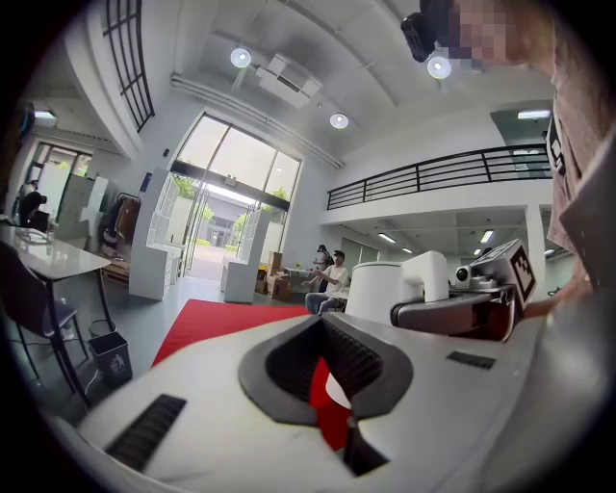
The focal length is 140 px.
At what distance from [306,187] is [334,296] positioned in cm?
342.3

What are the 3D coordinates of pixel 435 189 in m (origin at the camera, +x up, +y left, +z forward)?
(0.995, -2.226, 2.110)

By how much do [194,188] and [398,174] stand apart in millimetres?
4807

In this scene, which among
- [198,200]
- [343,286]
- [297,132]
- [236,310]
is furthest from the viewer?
[297,132]

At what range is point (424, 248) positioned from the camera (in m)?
5.491

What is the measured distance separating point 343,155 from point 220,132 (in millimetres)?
3914

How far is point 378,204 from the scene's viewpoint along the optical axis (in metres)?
3.030

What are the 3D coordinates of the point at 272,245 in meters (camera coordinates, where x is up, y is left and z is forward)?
(-0.047, 1.130, 3.893)

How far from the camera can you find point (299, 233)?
412.4 cm

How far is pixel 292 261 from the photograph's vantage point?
397.3 cm

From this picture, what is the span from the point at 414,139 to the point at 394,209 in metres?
2.023

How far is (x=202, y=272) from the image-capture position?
301.4 cm

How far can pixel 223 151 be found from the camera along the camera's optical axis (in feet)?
9.863

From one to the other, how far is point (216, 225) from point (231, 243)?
584mm

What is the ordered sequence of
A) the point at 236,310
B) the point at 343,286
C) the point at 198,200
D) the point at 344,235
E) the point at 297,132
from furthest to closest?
the point at 344,235
the point at 297,132
the point at 198,200
the point at 343,286
the point at 236,310

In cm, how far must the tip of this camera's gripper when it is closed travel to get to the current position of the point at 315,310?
219.1

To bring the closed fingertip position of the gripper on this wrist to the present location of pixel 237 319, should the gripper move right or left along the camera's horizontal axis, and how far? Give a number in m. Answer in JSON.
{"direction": "left", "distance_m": 0.350}

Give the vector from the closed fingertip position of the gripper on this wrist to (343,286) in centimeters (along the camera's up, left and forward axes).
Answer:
(-57.3, -41.4, 192.3)

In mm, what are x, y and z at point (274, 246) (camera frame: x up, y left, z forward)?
(-100, 1084, 3923)

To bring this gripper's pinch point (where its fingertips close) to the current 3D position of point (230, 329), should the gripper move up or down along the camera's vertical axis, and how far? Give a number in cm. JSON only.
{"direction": "down", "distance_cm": 27.9}

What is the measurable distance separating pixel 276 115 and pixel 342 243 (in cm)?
464.9

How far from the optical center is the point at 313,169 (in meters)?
4.361

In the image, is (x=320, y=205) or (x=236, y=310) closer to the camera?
(x=236, y=310)

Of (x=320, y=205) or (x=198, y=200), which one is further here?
(x=320, y=205)

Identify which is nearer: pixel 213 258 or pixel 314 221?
pixel 213 258

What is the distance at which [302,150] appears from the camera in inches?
160.22

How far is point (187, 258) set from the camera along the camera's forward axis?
2.729 m
